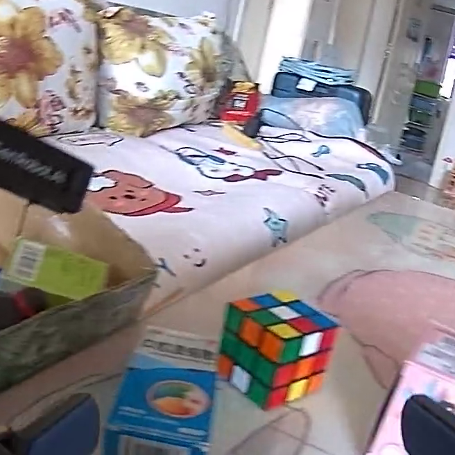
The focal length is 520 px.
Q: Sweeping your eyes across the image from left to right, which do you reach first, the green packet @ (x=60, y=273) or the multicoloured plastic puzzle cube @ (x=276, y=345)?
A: The green packet.
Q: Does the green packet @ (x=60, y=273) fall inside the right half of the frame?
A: No.
